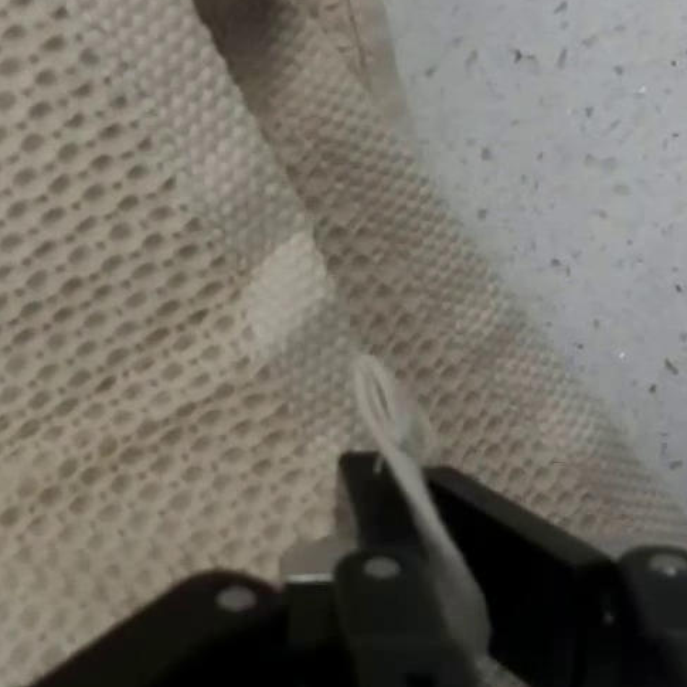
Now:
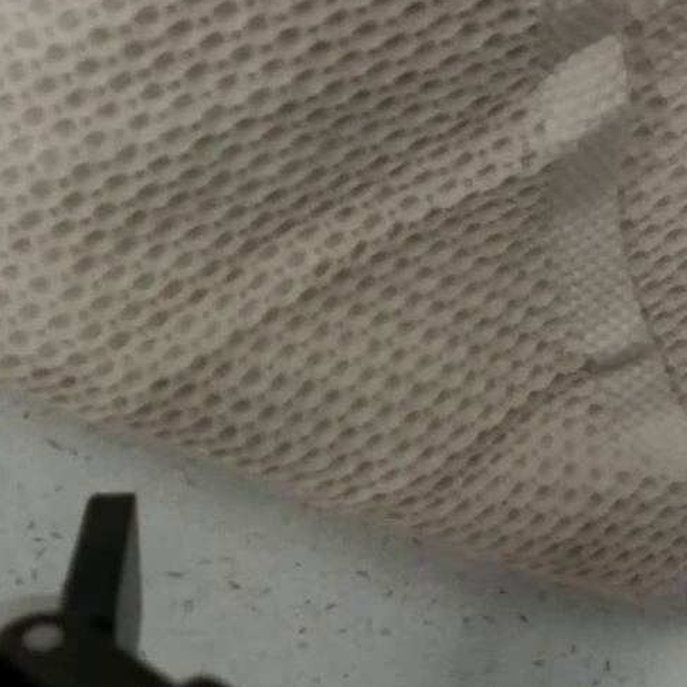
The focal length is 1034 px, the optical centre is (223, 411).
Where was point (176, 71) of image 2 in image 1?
out of view
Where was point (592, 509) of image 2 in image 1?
hidden
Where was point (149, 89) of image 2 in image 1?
out of view
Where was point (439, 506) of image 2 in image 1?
hidden
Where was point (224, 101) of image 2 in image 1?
out of view
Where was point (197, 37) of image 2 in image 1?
out of view
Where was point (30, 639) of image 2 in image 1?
on the gripper
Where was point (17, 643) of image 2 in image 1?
on the gripper
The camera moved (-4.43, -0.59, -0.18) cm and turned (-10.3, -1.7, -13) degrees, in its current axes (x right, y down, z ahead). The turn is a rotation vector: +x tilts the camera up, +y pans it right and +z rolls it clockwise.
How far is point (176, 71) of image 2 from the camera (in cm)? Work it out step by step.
Match in image 1: out of view, so can't triangulate
Estimated depth ~ 17.5 cm
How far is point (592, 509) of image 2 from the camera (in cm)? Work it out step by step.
Match in image 1: hidden, so can't triangulate
Estimated depth ~ 21.4 cm
